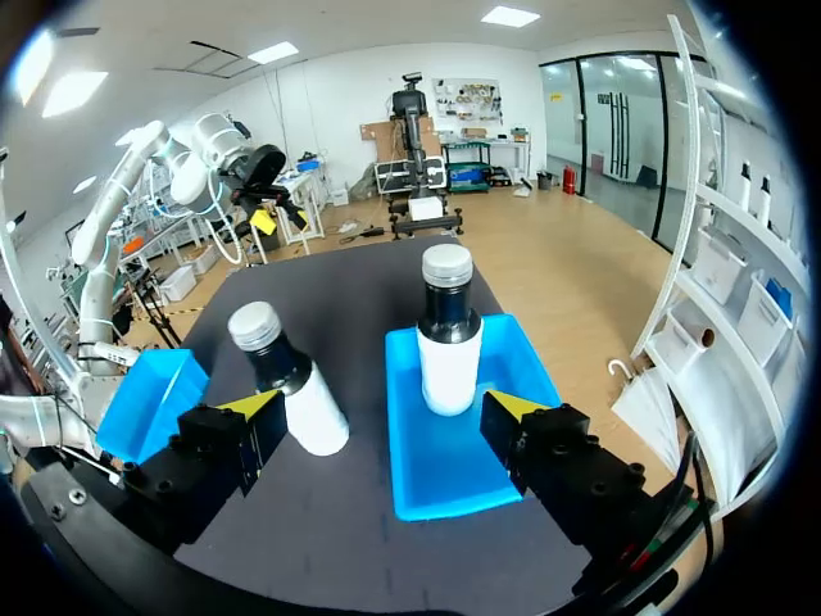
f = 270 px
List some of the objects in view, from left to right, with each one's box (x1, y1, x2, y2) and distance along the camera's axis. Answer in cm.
- white storage bin: [160, 266, 196, 302]; 223.9 cm
- white storage bin: [189, 245, 217, 276]; 267.4 cm
- black and white bottle: [228, 302, 349, 456]; 23.6 cm
- white storage bin: [330, 189, 349, 207]; 376.9 cm
- cardboard box: [360, 117, 441, 162]; 336.7 cm
- blue plastic tray: [385, 314, 561, 521]; 25.2 cm
- black and white bottle: [417, 244, 484, 416]; 22.9 cm
- white pegboard: [432, 78, 503, 122]; 324.7 cm
- red fire extinguisher: [563, 166, 576, 195]; 310.8 cm

